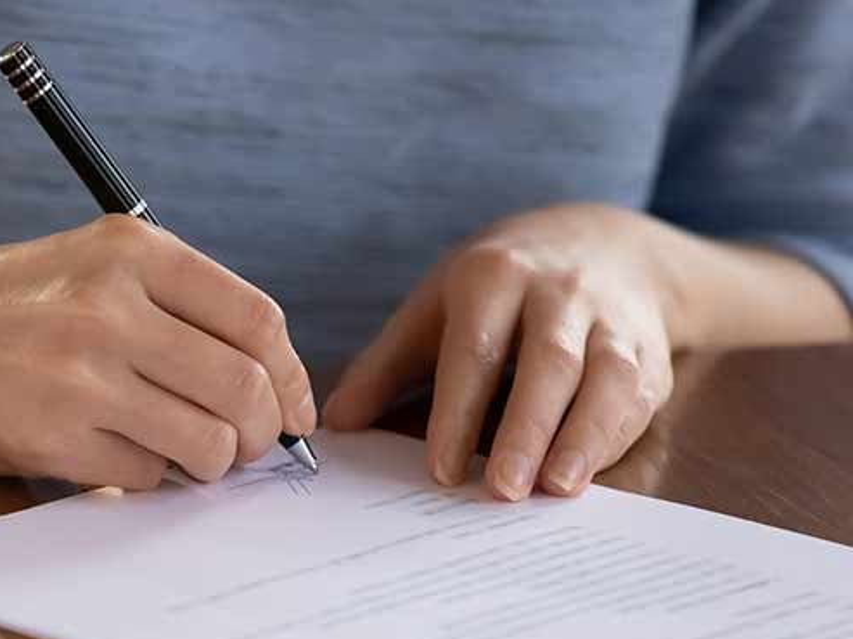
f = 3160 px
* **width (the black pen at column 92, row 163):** 8 millimeters
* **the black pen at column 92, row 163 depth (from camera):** 756 millimeters
